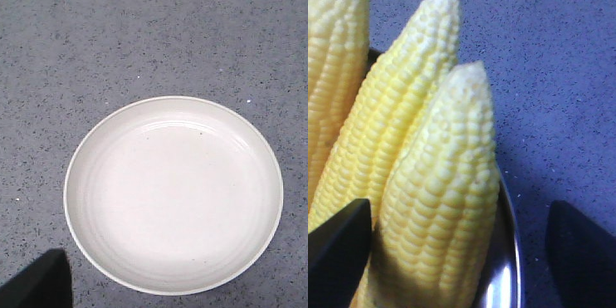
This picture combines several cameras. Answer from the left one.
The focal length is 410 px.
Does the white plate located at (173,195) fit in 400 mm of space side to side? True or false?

True.

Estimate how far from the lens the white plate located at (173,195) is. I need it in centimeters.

Approx. 38.3 cm.

